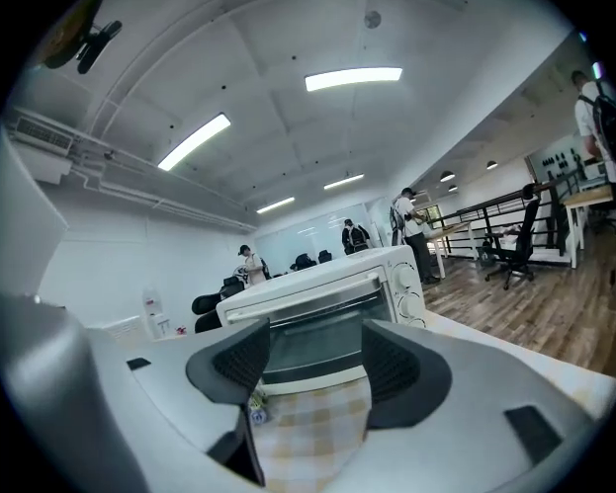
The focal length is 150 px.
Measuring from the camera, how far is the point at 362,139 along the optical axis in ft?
12.626

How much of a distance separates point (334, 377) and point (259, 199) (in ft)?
19.943

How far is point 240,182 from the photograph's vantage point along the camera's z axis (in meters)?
4.469

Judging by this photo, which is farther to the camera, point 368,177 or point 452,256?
point 368,177

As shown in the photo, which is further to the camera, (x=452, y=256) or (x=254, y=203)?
(x=254, y=203)

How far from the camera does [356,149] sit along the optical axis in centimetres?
430.4

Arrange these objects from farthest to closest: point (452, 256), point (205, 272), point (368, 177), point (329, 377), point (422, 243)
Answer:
point (368, 177) → point (205, 272) → point (452, 256) → point (422, 243) → point (329, 377)

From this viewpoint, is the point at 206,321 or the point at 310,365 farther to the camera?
the point at 206,321

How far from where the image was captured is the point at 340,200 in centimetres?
548.6

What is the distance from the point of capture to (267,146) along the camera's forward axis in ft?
11.058

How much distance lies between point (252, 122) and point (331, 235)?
14.017 ft

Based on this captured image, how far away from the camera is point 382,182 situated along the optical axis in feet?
16.942

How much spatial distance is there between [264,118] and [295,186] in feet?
10.014

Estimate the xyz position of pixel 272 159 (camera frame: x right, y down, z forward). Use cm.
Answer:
(-104.8, -251.4, 393.4)

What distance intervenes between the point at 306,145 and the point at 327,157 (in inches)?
40.95

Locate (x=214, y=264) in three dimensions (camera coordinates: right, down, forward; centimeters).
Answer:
(-276.9, 52.9, 403.3)

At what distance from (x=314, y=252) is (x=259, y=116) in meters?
4.490

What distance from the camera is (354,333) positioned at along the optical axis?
359 mm

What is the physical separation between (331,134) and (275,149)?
1.587 m

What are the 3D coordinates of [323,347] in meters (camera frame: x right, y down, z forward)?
(0.038, 0.258, 0.341)

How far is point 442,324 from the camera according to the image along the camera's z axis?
31.1 centimetres

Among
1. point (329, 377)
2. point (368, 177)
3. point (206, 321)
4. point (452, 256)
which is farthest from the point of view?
point (368, 177)

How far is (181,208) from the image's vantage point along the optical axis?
2700 mm
